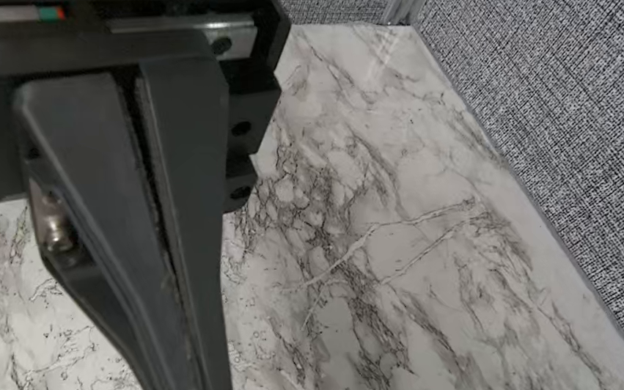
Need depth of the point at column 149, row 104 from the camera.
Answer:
About 10.5 centimeters.
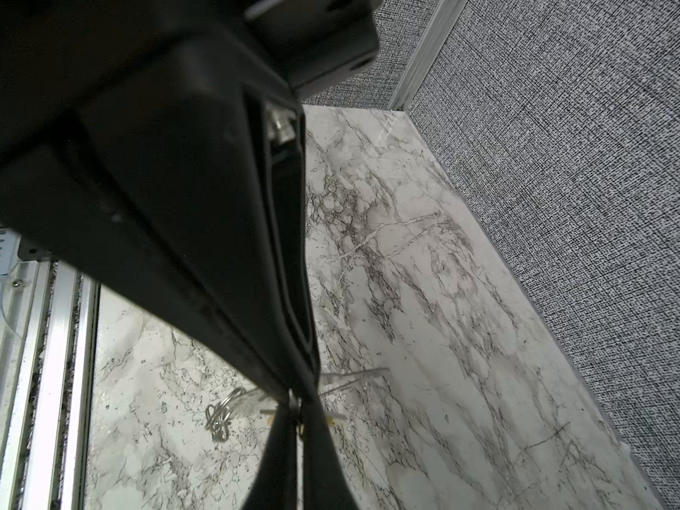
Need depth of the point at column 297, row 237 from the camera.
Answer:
About 8.7 centimeters.
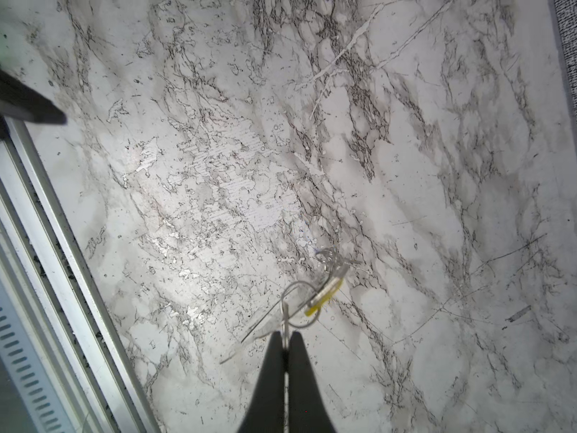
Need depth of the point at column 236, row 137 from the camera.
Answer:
About 30.9 centimeters.
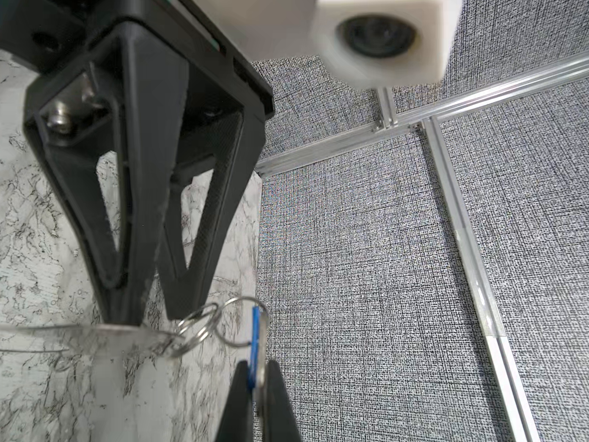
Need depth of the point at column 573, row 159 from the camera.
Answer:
About 61.1 centimeters.
